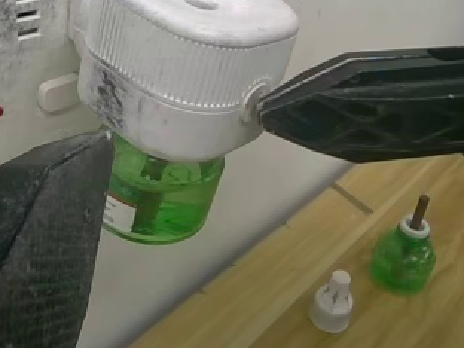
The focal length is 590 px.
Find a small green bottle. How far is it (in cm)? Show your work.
Position in the image: (403, 256)
Edge pixels: (377, 246), (432, 246)
Size in pixels = 432 − 377 = 55 px
Physical size ≈ 4.1 cm
Depth = focal length × physical size / size in pixels = 590 × 4.1 / 55 = 44.0 cm
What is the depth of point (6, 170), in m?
0.078
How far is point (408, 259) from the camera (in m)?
0.425
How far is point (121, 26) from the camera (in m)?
0.147
